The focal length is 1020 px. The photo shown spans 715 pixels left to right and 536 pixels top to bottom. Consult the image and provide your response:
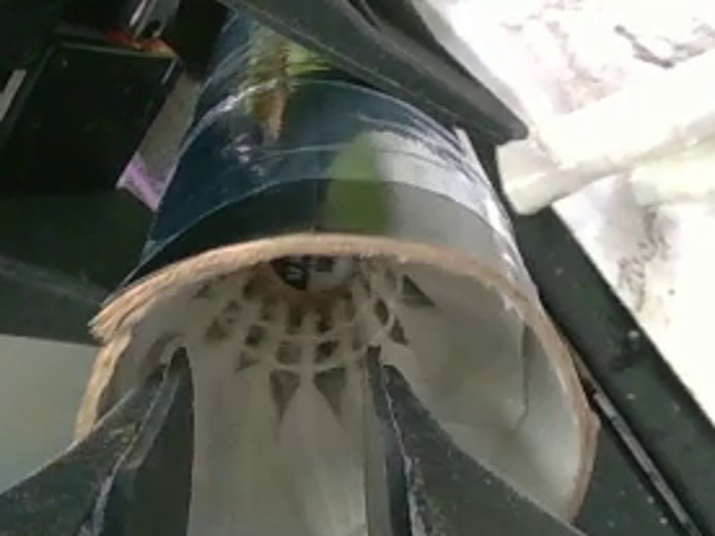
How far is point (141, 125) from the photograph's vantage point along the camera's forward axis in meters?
0.244

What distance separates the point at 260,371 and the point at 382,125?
0.046 m

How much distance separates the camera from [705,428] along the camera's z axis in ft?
1.239

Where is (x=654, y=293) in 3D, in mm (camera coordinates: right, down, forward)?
(112, 10, 390)

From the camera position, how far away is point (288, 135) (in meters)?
0.164

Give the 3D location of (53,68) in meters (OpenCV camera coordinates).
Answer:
(-0.063, -0.042, 0.209)

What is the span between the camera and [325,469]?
163mm

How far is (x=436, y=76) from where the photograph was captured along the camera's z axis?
0.643 ft

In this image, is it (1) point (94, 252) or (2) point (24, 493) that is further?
(1) point (94, 252)

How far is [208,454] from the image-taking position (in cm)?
15.5

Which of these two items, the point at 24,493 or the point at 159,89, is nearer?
the point at 24,493

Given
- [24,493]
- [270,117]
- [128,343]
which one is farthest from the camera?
[270,117]

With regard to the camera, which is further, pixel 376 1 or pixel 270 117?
pixel 376 1

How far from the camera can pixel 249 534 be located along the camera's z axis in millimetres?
152

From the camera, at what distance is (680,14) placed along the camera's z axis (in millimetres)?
389

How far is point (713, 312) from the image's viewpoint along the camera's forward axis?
0.374 meters

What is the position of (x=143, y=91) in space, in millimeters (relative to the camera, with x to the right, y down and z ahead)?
(-50, -41, 236)

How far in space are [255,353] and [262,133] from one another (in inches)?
1.44

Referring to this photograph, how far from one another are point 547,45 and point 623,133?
9.1 cm

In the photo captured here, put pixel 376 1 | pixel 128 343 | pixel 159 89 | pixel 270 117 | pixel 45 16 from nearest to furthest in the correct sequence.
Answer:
pixel 128 343 → pixel 270 117 → pixel 45 16 → pixel 376 1 → pixel 159 89

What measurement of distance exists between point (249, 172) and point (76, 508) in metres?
0.072

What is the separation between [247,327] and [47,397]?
1.695 ft
